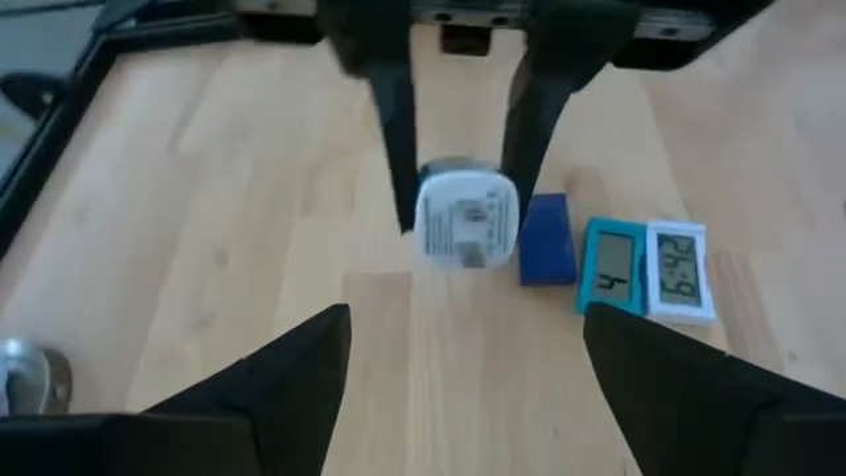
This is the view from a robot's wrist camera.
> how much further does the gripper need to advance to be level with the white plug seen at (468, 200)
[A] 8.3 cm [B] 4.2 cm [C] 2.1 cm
C
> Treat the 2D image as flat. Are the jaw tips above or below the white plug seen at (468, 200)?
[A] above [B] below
B
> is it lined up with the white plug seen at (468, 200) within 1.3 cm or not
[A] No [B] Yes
A
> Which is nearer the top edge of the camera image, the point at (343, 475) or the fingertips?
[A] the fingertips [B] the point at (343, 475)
A
